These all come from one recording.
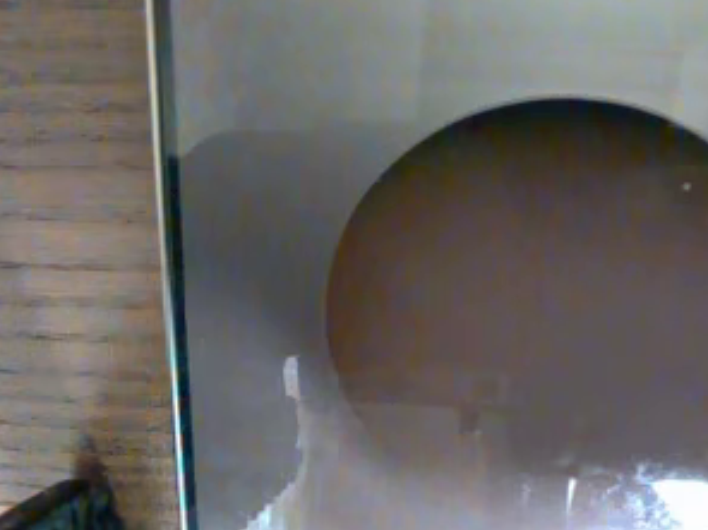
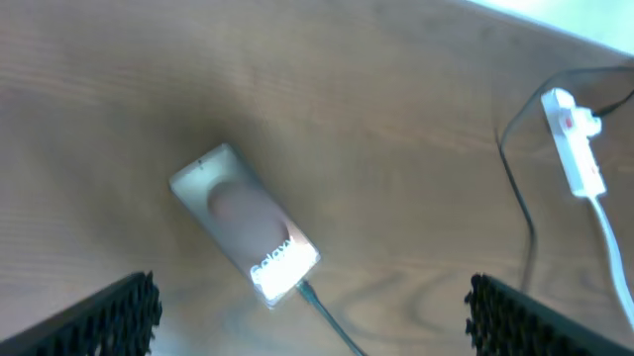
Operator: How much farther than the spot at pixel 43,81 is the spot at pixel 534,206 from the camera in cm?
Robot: 19.8 cm
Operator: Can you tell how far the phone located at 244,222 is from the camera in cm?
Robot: 34.2 cm
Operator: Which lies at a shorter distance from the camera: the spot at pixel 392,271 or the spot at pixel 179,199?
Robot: the spot at pixel 179,199
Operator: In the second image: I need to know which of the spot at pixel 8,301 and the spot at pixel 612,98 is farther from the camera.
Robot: the spot at pixel 612,98
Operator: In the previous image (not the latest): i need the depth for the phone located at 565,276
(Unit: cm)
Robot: 7.6 cm
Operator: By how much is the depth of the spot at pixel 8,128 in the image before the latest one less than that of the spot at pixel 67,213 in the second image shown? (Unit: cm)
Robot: 20.4 cm
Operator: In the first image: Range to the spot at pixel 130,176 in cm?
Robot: 8.4 cm
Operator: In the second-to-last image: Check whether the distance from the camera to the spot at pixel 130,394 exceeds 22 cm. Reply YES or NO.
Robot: NO
